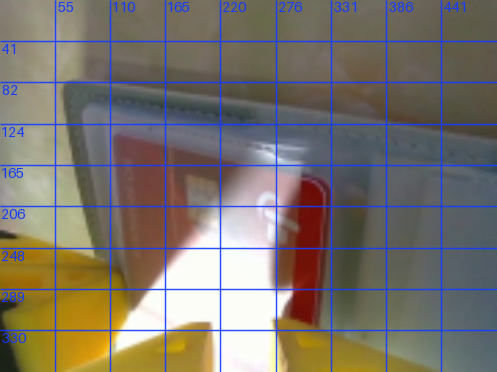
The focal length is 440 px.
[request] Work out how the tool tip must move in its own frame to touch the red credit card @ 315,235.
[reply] 14 mm right, 26 mm up and 1 mm forward
